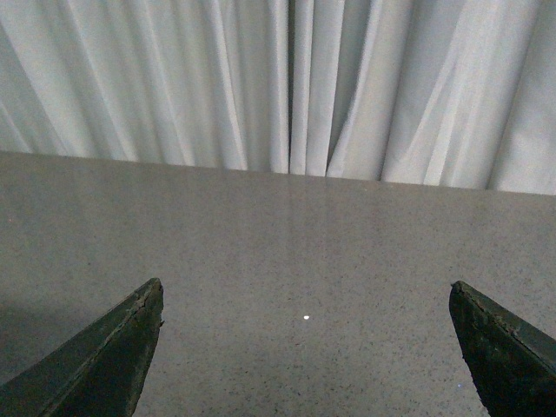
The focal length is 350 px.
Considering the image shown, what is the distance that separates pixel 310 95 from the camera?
582 millimetres

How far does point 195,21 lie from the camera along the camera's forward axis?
58.6 cm

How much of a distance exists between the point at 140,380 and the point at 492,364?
0.086 m

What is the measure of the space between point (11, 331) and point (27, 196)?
14.17 inches

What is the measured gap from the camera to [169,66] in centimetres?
64.2

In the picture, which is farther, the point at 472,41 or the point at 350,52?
the point at 350,52

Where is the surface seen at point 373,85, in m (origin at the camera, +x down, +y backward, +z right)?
(-0.206, -0.558, 0.154)

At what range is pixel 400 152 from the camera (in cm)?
59.6

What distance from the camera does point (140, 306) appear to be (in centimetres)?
8.4

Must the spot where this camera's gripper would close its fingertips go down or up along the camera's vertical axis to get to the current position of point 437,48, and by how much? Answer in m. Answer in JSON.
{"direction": "up", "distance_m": 0.252}

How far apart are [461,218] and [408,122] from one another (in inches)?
6.86

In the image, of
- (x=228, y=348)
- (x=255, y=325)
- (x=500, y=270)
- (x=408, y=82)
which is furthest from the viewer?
(x=408, y=82)

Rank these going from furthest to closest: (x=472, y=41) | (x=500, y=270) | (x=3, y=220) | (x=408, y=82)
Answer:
1. (x=3, y=220)
2. (x=408, y=82)
3. (x=472, y=41)
4. (x=500, y=270)

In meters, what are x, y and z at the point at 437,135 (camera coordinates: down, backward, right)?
(-0.124, -0.558, 0.258)

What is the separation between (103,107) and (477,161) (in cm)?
72.7

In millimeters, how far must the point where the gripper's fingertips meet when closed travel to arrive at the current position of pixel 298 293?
321

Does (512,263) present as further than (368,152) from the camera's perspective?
No

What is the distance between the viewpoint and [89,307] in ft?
1.326

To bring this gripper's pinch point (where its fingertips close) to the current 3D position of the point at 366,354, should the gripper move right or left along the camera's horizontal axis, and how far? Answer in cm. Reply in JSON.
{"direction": "right", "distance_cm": 7.8}

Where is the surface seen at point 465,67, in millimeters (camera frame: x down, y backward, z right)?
(-207, -489, 266)

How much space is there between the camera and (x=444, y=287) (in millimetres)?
413

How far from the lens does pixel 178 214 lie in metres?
0.576

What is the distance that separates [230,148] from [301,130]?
158 millimetres

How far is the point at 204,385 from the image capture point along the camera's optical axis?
1.038 feet

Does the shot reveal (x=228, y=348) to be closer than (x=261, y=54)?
Yes

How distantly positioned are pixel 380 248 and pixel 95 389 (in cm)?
45.0

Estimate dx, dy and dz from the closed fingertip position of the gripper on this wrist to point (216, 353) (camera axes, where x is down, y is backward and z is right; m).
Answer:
(0.118, -0.245, -0.070)
